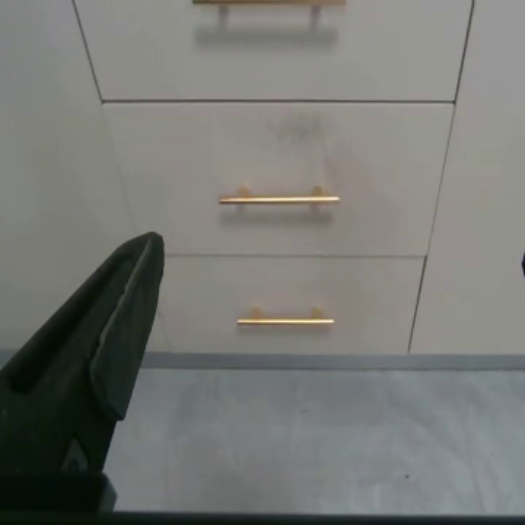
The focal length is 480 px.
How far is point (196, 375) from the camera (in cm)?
88.0
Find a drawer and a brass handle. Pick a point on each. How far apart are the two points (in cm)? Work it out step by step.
Drawer: at (368, 50), depth ≈ 48.8 cm
Brass handle: at (251, 321), depth ≈ 71.2 cm
Offset across the image ≈ 34.0 cm
Depth offset = 71.2 - 48.8 = 22.4 cm
Straight-line distance = sqrt(offset across the image^2 + depth offset^2) = sqrt(34.0^2 + 22.4^2) = 40.7 cm
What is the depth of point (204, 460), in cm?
76.3
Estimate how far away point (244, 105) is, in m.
0.52
